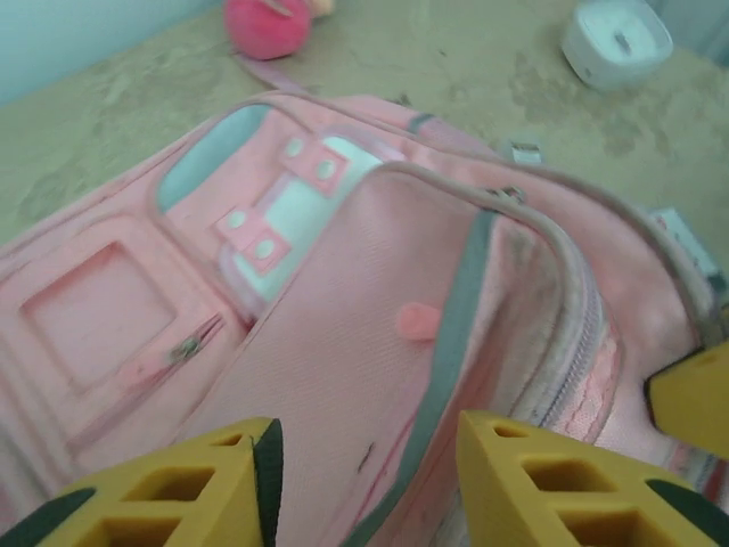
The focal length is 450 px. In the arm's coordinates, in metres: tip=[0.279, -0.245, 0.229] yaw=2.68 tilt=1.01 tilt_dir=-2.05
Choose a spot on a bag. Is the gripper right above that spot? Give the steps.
Bag: at (262, 268)
Where the gripper would land: (351, 506)
Gap right in the picture ~ -0.058 m
Gap up in the picture ~ 0.123 m
Picture right, in the arm's axes = (cos(yaw), sin(yaw)) = (cos(2.68), sin(2.68)) = (-0.895, 0.445)
Picture up, in the arm's axes = (-sin(yaw), cos(yaw)) = (-0.445, -0.895)
Move = gap right * picture right + gap up * picture up = -0.058 * (-0.895, 0.445) + 0.123 * (-0.445, -0.895) = (-0.003, -0.136) m
New position = tip + move = (0.279, -0.245) + (-0.003, -0.136) = (0.276, -0.381) m
Length of the move = sqrt((-0.003)**2 + (-0.136)**2) = 0.136 m
Lined up (within 0.02 m)? 0.136 >= 0.02, so no
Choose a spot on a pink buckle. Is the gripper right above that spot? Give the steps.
Pink buckle: at (248, 233)
Where the gripper would land: (351, 506)
Gap right in the picture ~ -0.069 m
Gap up in the picture ~ 0.149 m
Picture right, in the arm's axes = (cos(yaw), sin(yaw)) = (cos(2.68), sin(2.68)) = (-0.895, 0.445)
Picture up, in the arm's axes = (-sin(yaw), cos(yaw)) = (-0.445, -0.895)
Move = gap right * picture right + gap up * picture up = -0.069 * (-0.895, 0.445) + 0.149 * (-0.445, -0.895) = (-0.005, -0.164) m
New position = tip + move = (0.279, -0.245) + (-0.005, -0.164) = (0.274, -0.409) m
Length of the move = sqrt((-0.005)**2 + (-0.164)**2) = 0.164 m
Lined up (within 0.02 m)? 0.164 >= 0.02, so no
